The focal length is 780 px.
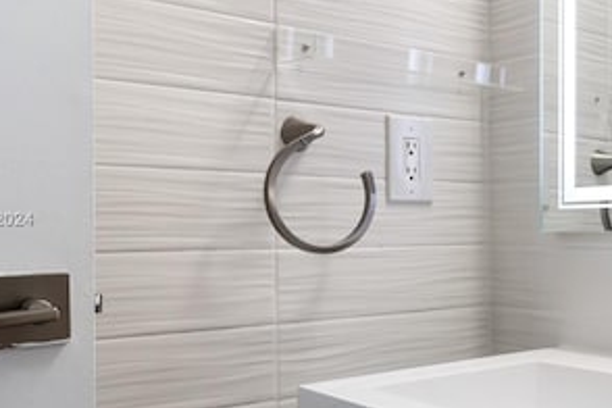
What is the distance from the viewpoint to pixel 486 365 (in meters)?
1.06

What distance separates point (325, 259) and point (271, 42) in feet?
1.04

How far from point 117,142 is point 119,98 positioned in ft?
0.18

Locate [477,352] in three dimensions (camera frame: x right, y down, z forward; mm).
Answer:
(294, 255, 1310)

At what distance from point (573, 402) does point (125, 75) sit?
0.71 meters

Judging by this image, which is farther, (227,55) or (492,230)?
(492,230)

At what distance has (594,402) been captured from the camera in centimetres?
97

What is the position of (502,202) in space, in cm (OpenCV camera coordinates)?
(33, 0, 130)

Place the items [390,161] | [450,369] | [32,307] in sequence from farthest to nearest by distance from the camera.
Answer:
[390,161], [450,369], [32,307]

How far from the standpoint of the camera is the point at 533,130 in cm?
123

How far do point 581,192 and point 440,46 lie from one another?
34cm

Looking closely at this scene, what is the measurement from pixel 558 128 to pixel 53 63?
731mm

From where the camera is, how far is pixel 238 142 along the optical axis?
1.09 meters

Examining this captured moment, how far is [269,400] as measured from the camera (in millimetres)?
1112

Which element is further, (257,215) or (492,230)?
(492,230)

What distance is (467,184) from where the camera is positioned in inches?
51.5

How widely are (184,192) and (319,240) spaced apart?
212mm

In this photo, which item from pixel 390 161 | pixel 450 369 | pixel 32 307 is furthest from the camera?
pixel 390 161

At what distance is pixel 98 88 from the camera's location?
3.29 ft

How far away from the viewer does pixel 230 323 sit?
3.55 ft

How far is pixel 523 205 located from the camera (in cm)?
126

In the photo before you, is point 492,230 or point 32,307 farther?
point 492,230

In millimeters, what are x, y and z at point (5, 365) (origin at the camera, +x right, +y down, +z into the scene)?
(-308, 169, 878)
